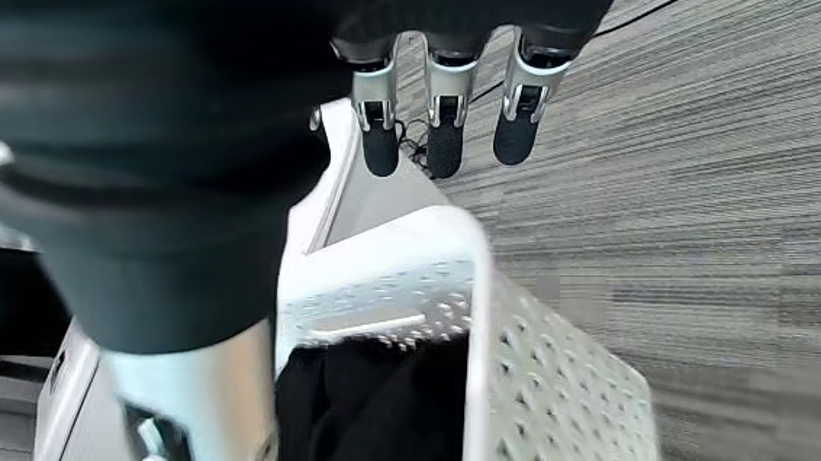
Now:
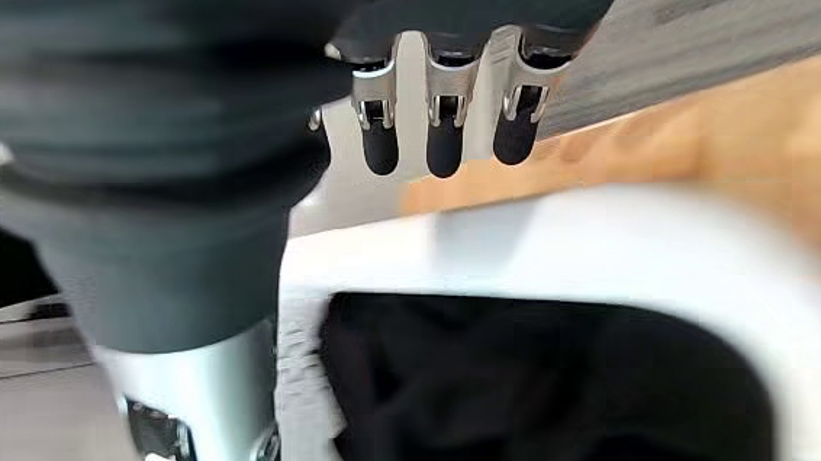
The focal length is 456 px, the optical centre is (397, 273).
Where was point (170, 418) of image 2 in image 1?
on the gripper
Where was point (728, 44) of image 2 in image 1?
[664, 340]
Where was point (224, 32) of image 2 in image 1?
on the gripper
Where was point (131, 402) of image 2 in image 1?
on the gripper
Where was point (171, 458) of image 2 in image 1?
on the gripper
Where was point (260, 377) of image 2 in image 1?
on the gripper
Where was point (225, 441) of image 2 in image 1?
on the gripper
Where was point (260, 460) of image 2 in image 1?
on the gripper
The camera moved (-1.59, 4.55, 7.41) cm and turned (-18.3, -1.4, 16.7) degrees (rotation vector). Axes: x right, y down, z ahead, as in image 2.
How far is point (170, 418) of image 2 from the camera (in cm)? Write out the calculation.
Match in image 1: it moves with the camera, so can't triangulate
Estimated depth ≈ 6.4 cm
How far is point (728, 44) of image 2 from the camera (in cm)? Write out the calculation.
Match in image 1: (664, 340)
Lens distortion: small
With the camera's turn undone = (664, 340) rotated by (18.3, 1.4, -16.7) degrees = (675, 109)
Shift in y = 109 − 44 = 65 px
Pixels from centre = 109 − 273 = -164 px
Depth = (focal length × move down − pixels from centre × move ahead) / shift = (456 × 4.55 − (-164) × 7.41) / 65 = (2074.8 − (-1215.24)) / 65 = 3290.04 / 65 = 50.6 cm
